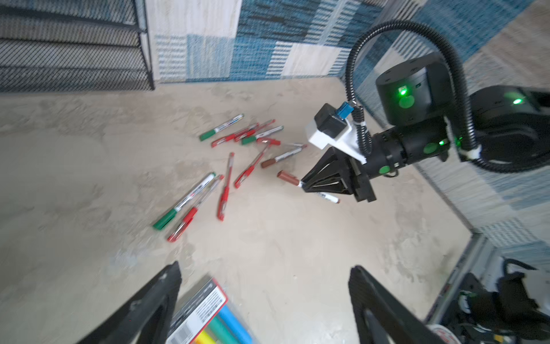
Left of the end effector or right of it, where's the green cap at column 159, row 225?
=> Measured against the claw, the green cap at column 159, row 225 lies left.
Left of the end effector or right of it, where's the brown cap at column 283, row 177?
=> Measured against the claw, the brown cap at column 283, row 177 lies right.
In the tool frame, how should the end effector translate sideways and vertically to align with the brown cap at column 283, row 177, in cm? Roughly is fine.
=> To line the gripper up with the brown cap at column 283, row 177 in its own frame, it should move 4cm to the right and 11cm down.
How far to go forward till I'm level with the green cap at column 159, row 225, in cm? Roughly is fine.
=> Moving straight along its axis, the tool tip reaches the level of the green cap at column 159, row 225 after 18cm.
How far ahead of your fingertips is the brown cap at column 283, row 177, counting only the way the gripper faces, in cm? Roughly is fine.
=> In the pointing direction, the distance still to close between the jaws and the brown cap at column 283, row 177 is 28cm.
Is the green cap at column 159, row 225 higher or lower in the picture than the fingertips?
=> The green cap at column 159, row 225 is higher in the picture.
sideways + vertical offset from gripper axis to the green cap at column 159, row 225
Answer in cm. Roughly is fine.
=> To line the gripper up with the green cap at column 159, row 225 in its own frame, it should move 17cm to the left and 13cm down.
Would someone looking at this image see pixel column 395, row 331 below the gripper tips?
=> Yes.
